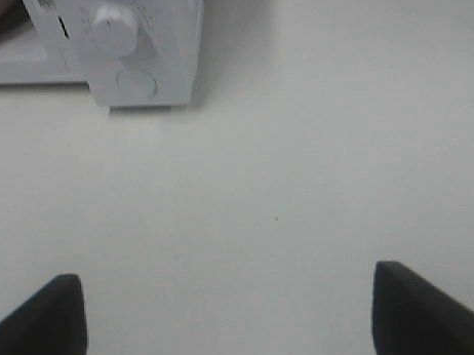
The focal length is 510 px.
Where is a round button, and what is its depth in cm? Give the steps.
Pixel: (114, 23)
Edges: (115, 4), (115, 56)
Size in pixels = 56 − 4 = 52 px
Actual size ≈ 4.2 cm
Depth = focal length × actual size ÷ size in pixels = 510 × 4.2 ÷ 52 = 41.2 cm
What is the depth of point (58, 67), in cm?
49.6
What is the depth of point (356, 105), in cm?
48.5
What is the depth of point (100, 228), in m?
0.426
